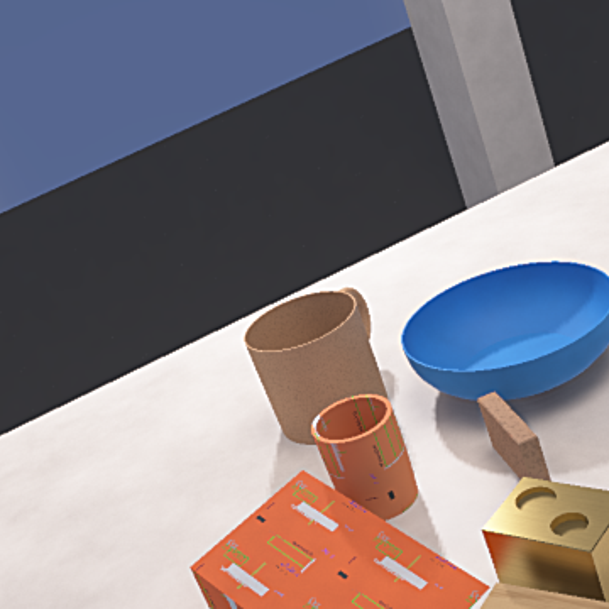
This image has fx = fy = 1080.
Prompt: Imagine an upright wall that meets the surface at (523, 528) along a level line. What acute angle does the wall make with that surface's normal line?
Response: about 2 deg

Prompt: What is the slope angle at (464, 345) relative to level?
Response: about 32 deg

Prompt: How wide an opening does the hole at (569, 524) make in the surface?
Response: about 0.7 inches

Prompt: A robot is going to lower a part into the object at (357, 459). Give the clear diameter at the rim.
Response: about 1.8 inches

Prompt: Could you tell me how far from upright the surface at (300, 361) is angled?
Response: about 0 deg

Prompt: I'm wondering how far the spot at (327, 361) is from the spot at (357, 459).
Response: about 4.5 inches

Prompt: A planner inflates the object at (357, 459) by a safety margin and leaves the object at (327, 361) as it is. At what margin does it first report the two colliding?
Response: about 2.4 inches

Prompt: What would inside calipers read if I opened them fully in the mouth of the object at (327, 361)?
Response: about 3.3 inches

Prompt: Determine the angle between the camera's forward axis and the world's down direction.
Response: about 67 deg

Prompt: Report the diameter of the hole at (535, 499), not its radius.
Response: about 0.8 inches

